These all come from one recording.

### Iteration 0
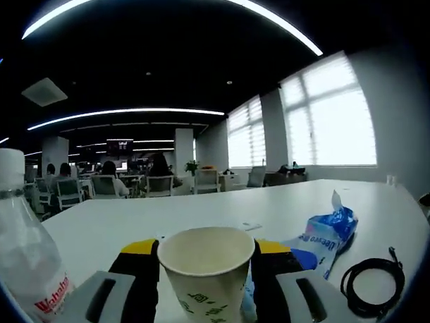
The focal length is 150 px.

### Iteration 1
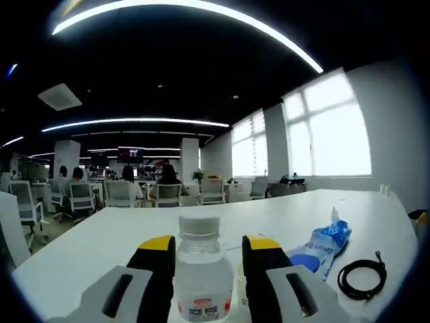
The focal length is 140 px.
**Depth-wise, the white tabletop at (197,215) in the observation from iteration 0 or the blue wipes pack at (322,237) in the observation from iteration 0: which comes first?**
blue wipes pack

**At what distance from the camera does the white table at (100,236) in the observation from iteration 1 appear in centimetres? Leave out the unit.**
34

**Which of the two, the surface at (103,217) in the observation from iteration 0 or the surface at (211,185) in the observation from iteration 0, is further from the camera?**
surface at (211,185) in the observation from iteration 0

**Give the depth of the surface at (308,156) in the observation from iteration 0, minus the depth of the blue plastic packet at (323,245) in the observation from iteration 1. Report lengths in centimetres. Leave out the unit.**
198

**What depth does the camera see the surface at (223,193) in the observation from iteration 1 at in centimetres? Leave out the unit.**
301

